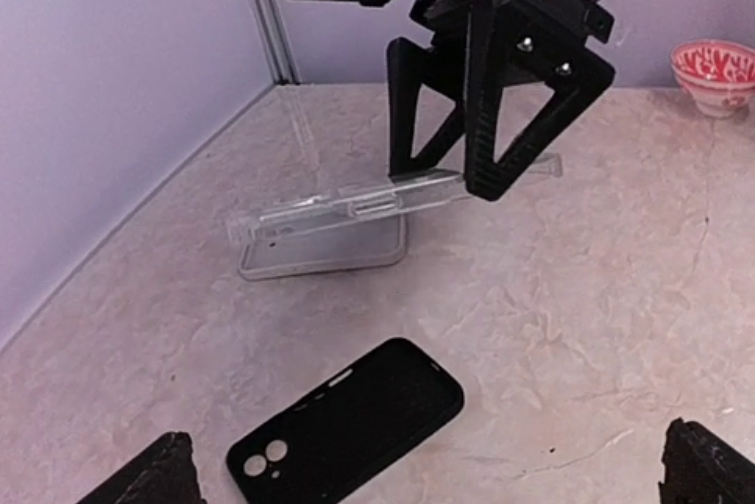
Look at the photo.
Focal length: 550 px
> The phone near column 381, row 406, relative to the gripper: left side or right side?
[A] left
[B] right
A
> From the tips of the fingers, how far forward along the approach axis is the phone?
[A] 5 in
[B] 7 in
B
